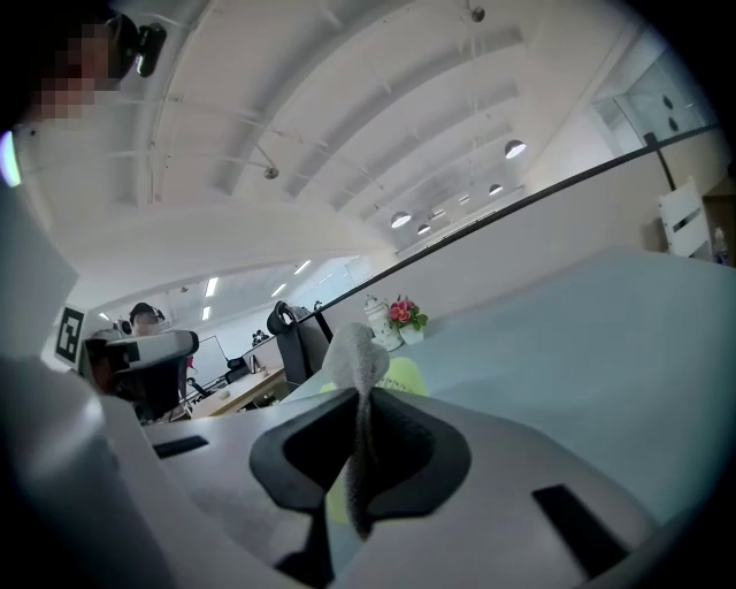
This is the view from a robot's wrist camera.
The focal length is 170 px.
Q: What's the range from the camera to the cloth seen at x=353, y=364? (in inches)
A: 4.2
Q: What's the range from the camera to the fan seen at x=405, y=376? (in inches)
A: 6.9
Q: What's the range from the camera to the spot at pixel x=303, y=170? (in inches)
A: 110.6
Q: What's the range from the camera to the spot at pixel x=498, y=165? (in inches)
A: 139.7
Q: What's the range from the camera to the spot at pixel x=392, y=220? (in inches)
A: 149.8
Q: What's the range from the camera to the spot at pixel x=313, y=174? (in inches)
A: 112.7
